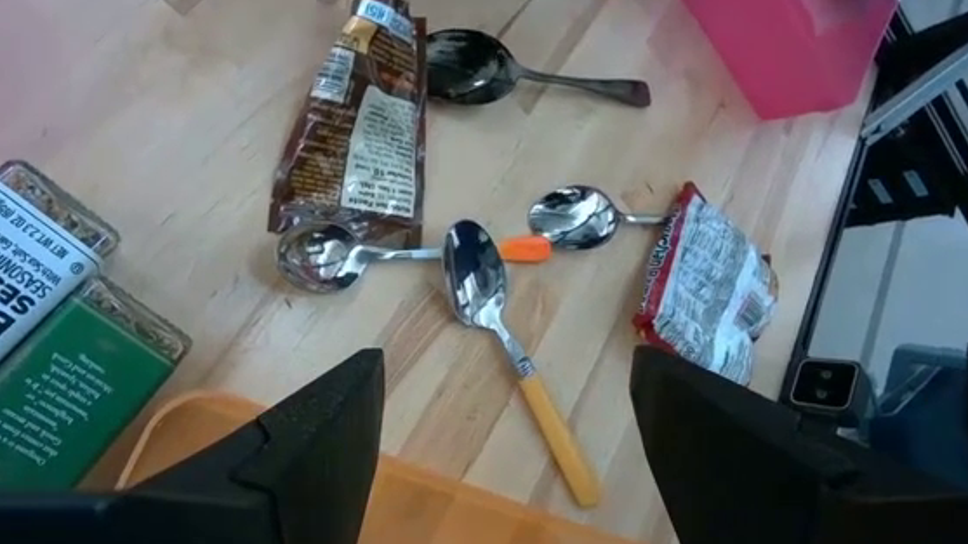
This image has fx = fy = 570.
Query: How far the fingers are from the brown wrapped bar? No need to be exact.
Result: Approx. 20 centimetres
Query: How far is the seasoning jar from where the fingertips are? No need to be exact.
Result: Approx. 17 centimetres
